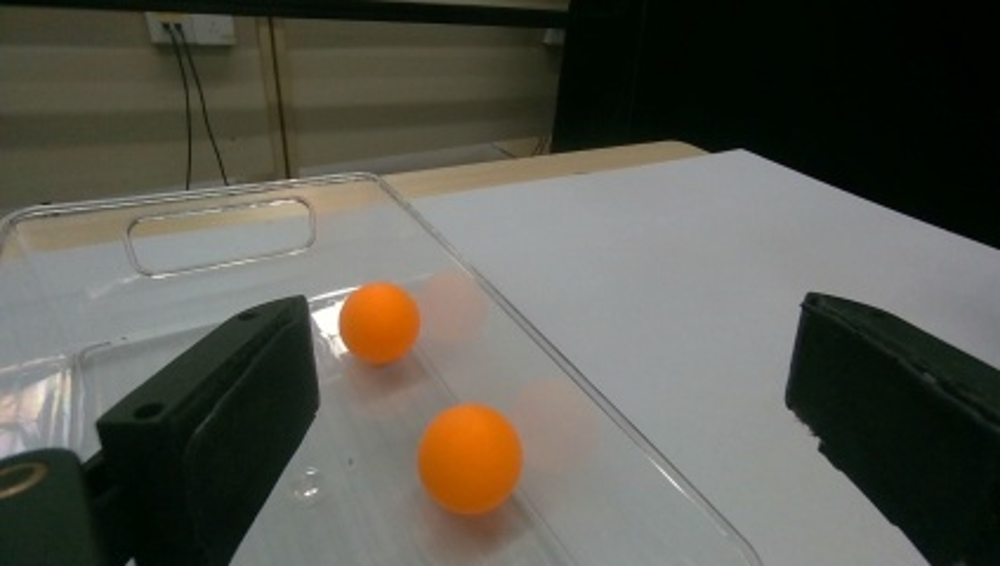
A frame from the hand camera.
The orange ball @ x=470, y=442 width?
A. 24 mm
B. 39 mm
B.
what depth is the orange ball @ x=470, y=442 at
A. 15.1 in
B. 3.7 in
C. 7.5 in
C.
